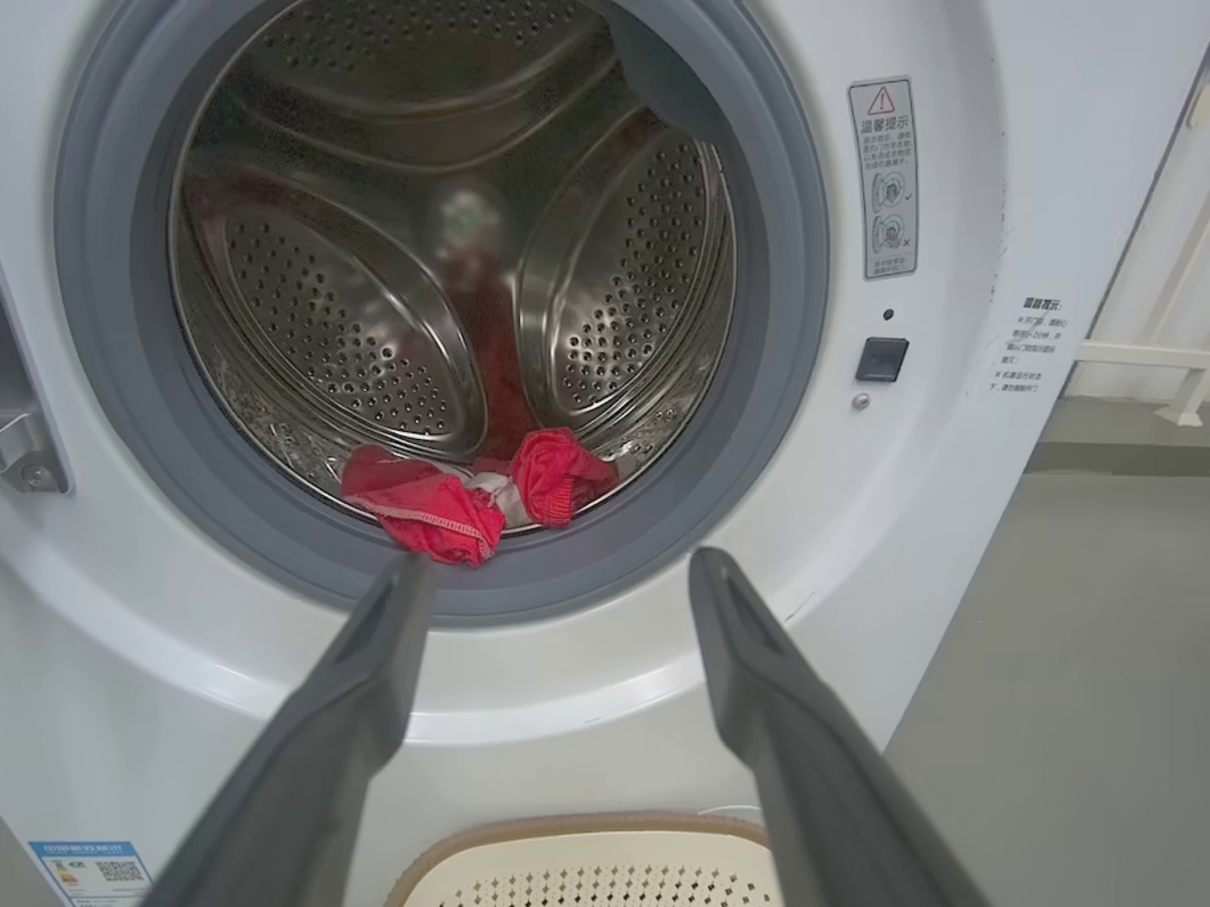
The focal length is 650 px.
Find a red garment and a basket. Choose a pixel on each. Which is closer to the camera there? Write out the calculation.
Red garment: pixel (561, 476), depth: about 41.8 cm
Basket: pixel (603, 886), depth: about 48.5 cm
Compare the depths: 41.8 < 48.5
Closer: red garment
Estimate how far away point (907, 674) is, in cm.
42.7
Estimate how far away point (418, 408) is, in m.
0.68
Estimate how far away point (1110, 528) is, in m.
1.18
